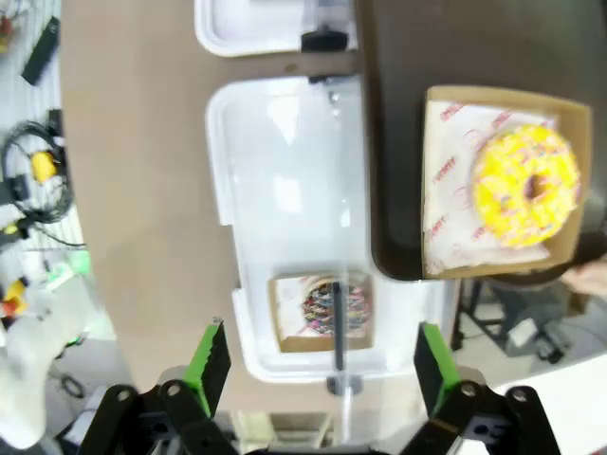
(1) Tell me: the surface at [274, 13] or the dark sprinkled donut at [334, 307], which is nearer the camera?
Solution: The dark sprinkled donut at [334, 307].
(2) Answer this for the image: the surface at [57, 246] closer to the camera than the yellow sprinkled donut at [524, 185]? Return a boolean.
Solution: False
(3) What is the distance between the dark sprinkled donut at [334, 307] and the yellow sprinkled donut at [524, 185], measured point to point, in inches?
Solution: 7.1 inches.
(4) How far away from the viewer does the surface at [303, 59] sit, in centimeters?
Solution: 39.0 centimeters.
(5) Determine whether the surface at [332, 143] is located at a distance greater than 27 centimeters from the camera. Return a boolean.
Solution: True
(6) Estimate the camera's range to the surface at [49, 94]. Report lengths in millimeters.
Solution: 530 millimeters.
